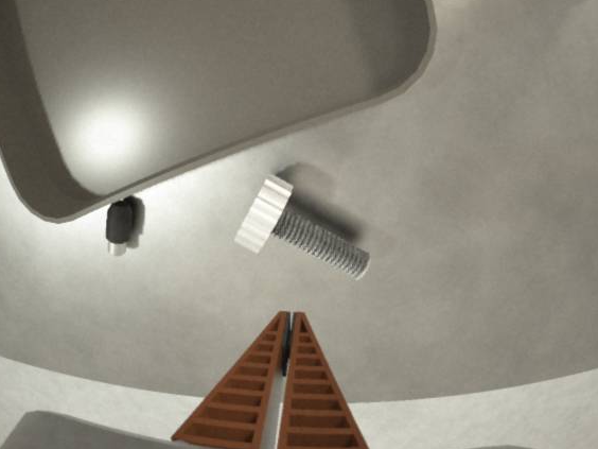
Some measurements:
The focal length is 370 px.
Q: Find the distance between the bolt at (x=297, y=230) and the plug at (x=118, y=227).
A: About 5.1 inches apart.
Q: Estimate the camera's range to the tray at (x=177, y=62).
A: Roughly 8.6 inches from the viewpoint.
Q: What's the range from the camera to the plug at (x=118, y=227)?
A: Close to 9.7 inches.
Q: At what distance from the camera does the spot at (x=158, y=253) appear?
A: It's about 10.8 inches away.
